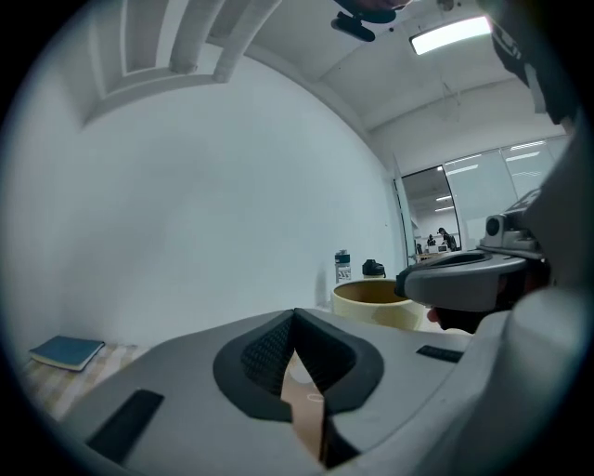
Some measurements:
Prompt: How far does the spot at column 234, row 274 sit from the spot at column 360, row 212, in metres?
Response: 1.016

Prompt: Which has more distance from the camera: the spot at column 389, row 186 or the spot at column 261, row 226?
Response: spot at column 389, row 186

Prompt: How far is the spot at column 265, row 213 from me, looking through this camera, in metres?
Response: 0.528

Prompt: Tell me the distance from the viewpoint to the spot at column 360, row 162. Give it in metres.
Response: 1.289

